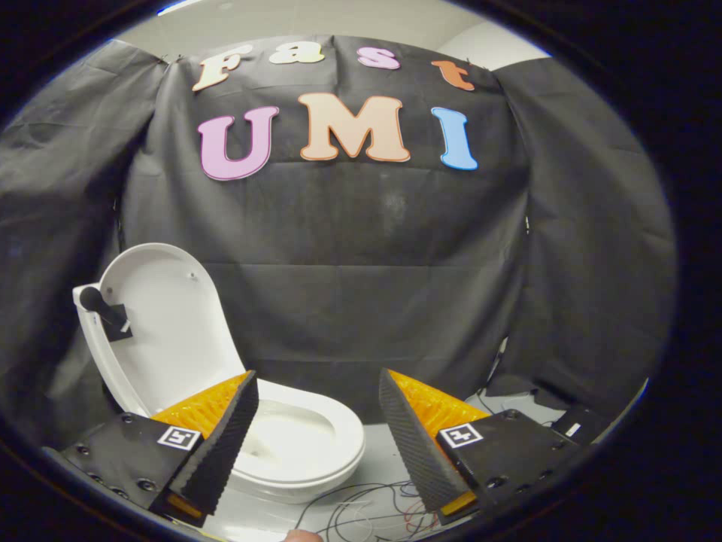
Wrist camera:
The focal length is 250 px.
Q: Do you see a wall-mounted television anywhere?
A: Nope.
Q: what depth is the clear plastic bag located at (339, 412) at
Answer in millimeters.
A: Not in frame.
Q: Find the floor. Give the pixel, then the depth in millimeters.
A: (378, 445), 656 mm
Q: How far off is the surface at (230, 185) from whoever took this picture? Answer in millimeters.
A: 672 mm.
